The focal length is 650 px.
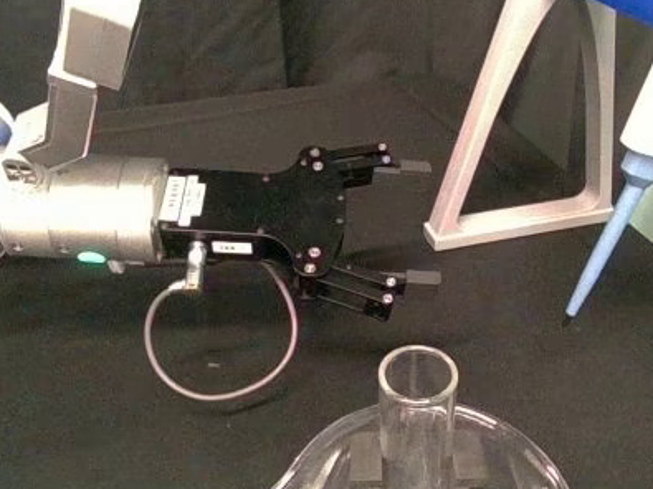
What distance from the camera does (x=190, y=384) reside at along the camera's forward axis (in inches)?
15.71

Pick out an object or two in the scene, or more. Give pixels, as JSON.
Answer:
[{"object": "beaker", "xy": [308, 474]}]

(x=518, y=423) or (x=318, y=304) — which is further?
(x=318, y=304)

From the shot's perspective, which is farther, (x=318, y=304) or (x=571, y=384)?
(x=318, y=304)

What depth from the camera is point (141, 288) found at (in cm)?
47.5

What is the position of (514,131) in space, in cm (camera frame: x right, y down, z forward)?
(19.8, -11.9, 67.0)

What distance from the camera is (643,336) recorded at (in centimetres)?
42.1

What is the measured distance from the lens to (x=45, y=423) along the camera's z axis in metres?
0.379

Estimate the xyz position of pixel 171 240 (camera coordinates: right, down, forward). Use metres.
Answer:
(-0.081, -0.002, 0.347)

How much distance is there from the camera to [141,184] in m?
0.339

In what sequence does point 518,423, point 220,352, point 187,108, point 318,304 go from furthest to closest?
point 187,108, point 318,304, point 220,352, point 518,423

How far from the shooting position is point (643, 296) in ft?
1.488

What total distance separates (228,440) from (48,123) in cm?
19.1

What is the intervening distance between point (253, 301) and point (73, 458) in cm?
15.2

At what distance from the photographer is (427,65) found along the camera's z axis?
0.810 m

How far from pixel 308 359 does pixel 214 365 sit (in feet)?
0.192

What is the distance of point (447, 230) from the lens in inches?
19.83

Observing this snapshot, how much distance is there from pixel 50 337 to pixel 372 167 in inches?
9.42
